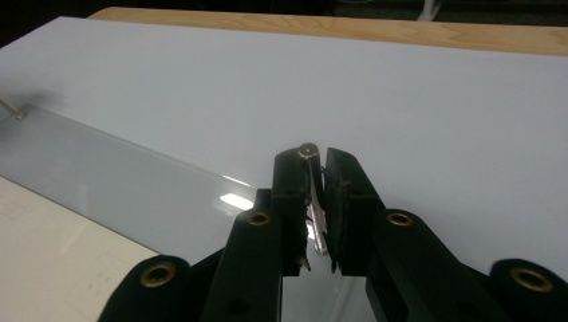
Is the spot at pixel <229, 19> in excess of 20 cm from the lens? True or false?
true
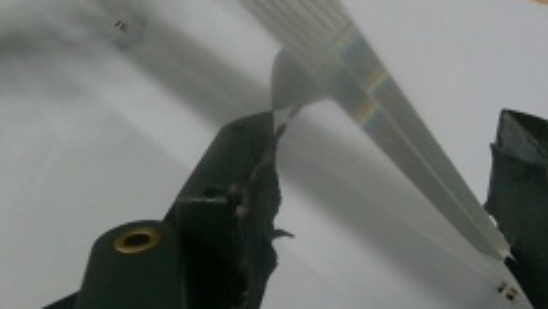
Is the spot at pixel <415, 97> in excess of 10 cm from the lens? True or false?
true
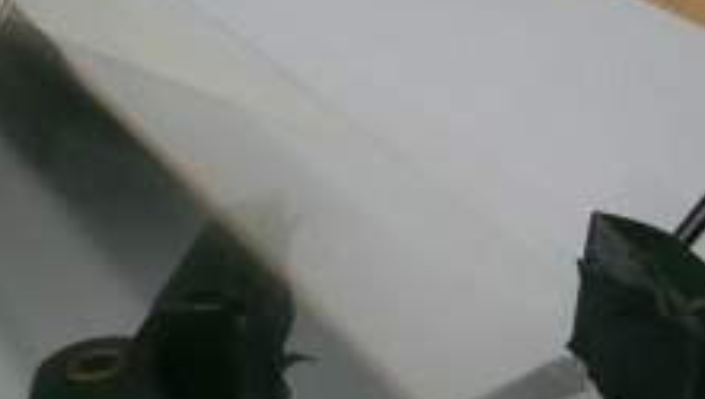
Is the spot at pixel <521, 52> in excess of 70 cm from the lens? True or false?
false
